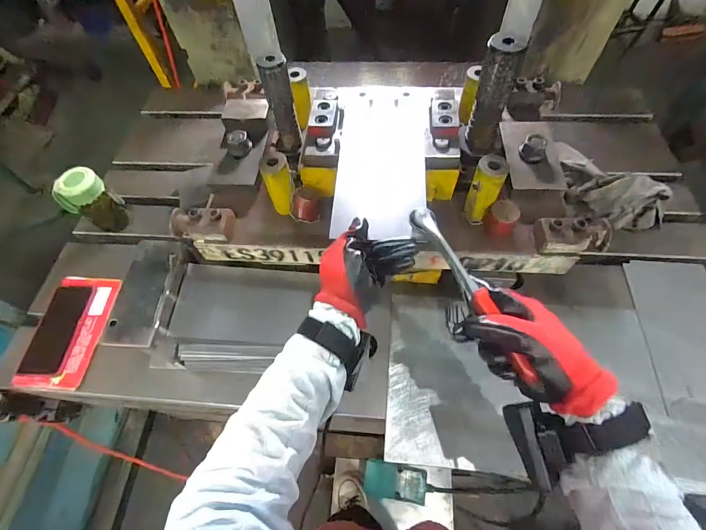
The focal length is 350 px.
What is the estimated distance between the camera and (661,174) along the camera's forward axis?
2.272ft

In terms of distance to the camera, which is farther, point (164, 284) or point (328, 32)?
point (328, 32)

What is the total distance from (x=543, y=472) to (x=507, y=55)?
17.66 inches

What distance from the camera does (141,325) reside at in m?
0.49

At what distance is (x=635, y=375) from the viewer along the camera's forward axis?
1.809 ft

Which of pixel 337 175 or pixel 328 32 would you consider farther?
pixel 328 32

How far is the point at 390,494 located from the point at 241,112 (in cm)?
110.6

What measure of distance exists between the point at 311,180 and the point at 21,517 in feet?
4.19

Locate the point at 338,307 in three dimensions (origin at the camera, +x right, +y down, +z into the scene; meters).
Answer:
(-0.015, 0.043, 0.366)

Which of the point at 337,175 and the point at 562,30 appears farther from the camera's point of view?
the point at 562,30

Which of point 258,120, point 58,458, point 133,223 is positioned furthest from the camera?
point 58,458

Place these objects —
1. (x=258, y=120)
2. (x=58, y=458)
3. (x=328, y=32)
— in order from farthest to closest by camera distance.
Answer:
(x=328, y=32)
(x=58, y=458)
(x=258, y=120)

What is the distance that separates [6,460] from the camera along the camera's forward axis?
92.2 centimetres

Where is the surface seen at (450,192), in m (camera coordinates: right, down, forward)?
(0.150, -0.112, 0.548)

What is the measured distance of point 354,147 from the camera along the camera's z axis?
1.704 ft

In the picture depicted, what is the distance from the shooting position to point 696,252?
65.9 cm

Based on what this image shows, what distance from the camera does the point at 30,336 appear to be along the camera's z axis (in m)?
0.62

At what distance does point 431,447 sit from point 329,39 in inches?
90.71

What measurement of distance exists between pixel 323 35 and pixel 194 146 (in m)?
1.62

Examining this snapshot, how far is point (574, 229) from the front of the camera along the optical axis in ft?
1.59

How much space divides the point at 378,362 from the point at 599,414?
0.32 meters

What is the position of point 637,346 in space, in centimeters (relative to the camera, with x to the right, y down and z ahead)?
(45.4, 13.0, 56.7)

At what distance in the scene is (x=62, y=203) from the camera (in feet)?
2.18
